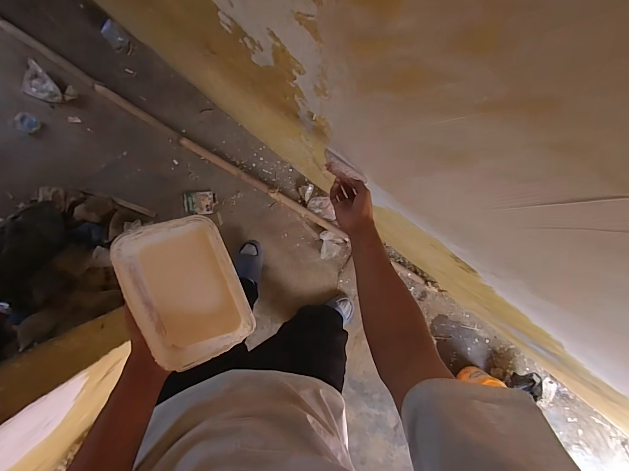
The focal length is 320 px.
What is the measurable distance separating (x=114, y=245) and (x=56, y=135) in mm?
1298

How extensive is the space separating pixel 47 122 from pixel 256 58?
1181 millimetres

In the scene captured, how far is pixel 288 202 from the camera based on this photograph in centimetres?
134.1

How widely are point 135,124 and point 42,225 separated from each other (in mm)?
500

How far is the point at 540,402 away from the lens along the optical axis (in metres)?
1.36

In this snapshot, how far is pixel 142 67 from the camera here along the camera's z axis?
129.8cm

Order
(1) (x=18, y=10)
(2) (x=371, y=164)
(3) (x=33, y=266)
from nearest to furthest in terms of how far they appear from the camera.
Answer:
(2) (x=371, y=164) < (3) (x=33, y=266) < (1) (x=18, y=10)

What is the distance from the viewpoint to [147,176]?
131.4 cm

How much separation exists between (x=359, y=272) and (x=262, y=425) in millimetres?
269

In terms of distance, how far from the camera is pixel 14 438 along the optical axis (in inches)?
23.33

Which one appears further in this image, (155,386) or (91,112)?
(91,112)

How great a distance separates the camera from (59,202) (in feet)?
3.94

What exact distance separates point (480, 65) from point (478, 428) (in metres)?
0.29

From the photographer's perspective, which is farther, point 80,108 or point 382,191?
point 80,108

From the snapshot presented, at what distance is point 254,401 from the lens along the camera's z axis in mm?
422

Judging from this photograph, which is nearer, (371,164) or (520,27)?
(520,27)

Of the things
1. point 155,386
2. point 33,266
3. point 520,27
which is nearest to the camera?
point 520,27

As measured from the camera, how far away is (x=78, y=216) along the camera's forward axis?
3.911ft

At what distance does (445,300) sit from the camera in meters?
1.38

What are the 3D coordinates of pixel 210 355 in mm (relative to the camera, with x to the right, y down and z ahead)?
(-126, 146, 388)

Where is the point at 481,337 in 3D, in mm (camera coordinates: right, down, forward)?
(718, 440, 1379)

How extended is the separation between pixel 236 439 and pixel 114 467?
130mm

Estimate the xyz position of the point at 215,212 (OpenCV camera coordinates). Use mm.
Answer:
(-408, -94, 1322)
